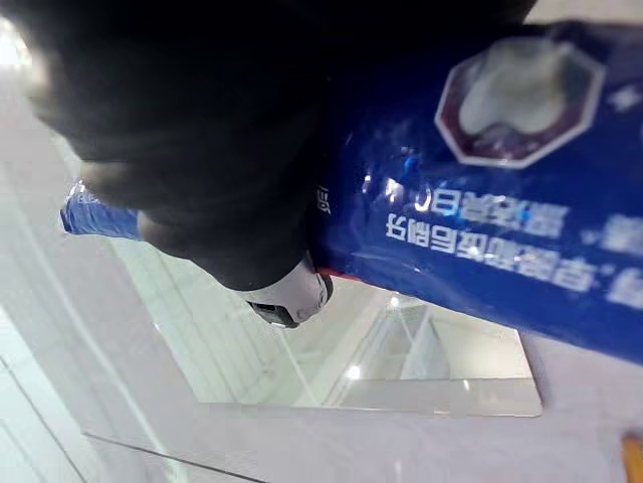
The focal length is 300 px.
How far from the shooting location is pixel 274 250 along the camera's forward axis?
3.31 inches

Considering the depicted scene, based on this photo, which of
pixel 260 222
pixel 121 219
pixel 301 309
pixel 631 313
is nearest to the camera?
pixel 631 313

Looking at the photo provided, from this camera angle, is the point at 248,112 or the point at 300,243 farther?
the point at 300,243

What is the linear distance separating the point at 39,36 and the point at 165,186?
0.096ft

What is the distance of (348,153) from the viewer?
0.076 meters

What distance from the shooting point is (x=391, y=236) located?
0.247 ft

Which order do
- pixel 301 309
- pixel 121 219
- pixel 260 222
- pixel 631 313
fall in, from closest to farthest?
pixel 631 313
pixel 260 222
pixel 301 309
pixel 121 219

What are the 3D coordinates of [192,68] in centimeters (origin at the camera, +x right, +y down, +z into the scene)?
(-2.1, -3.2, 5.2)

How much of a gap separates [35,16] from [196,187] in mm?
37

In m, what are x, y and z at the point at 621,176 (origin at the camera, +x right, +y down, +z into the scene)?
(0.050, -0.012, 0.048)

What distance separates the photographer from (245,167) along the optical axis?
0.212 ft

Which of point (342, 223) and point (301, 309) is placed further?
point (301, 309)

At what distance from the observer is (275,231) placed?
80 millimetres

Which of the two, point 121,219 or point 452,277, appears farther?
point 121,219

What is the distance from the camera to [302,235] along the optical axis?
0.296 feet

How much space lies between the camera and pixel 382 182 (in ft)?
0.238

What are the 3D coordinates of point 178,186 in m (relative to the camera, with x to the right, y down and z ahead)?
(-0.028, -0.014, 0.064)

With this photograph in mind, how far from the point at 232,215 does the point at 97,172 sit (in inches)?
1.18

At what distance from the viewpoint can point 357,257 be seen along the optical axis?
0.085m

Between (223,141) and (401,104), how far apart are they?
0.128 feet

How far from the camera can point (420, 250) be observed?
72mm

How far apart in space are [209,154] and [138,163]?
1.5 cm

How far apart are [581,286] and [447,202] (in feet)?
0.107
